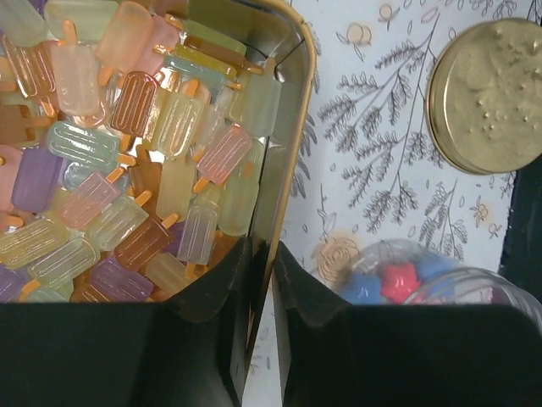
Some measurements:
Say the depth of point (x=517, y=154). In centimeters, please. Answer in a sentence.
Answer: It's roughly 18.9 cm from the lens.
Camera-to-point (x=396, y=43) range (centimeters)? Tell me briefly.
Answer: Close to 17.3 cm.
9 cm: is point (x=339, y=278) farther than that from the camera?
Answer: yes
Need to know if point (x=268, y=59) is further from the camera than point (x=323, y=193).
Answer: no
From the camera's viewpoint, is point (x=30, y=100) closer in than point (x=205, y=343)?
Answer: no
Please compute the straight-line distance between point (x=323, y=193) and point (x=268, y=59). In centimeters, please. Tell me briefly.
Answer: Looks like 7.3 cm.
